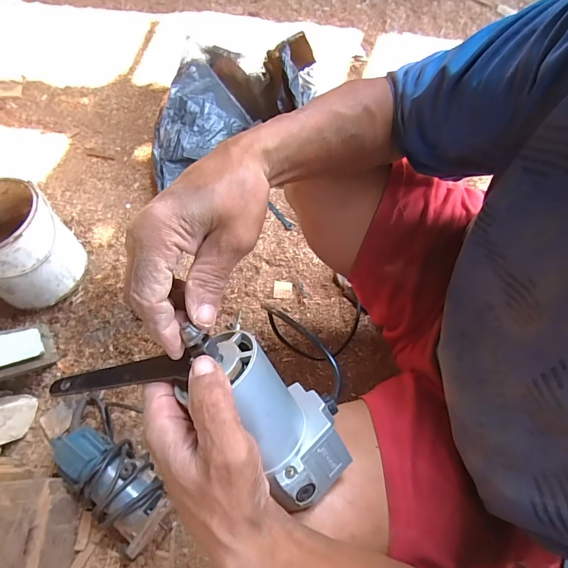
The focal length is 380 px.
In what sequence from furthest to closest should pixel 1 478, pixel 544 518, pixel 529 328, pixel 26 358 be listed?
pixel 26 358 > pixel 1 478 > pixel 529 328 > pixel 544 518

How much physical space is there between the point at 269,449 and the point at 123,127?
93.8 cm

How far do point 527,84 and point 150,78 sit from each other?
102.8cm

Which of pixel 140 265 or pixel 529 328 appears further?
pixel 529 328

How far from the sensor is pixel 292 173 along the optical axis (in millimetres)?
318

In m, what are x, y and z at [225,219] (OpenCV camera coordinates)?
(-0.036, -0.041, 0.233)

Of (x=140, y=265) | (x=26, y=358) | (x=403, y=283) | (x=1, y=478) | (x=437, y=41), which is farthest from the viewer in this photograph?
(x=437, y=41)

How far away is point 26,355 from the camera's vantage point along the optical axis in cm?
64.7

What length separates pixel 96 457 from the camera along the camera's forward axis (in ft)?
1.94

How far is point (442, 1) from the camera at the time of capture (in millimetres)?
1163

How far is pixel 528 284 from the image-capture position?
0.30 m

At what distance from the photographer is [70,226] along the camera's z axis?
0.83m

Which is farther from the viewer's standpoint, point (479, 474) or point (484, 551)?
point (484, 551)

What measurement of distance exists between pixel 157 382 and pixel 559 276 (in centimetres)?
28.6

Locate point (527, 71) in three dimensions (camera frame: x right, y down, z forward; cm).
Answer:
(16.3, -14.3, 25.0)

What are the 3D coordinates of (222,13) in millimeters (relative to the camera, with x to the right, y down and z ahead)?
(-185, -809, 1077)

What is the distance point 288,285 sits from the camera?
2.588 ft

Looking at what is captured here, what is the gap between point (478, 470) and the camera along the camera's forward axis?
326mm

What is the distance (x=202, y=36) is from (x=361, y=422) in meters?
1.19

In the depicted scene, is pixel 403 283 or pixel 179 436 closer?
pixel 179 436

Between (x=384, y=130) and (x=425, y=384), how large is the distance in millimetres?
294

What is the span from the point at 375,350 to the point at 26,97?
1.08 m

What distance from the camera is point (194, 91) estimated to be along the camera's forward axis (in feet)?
2.76
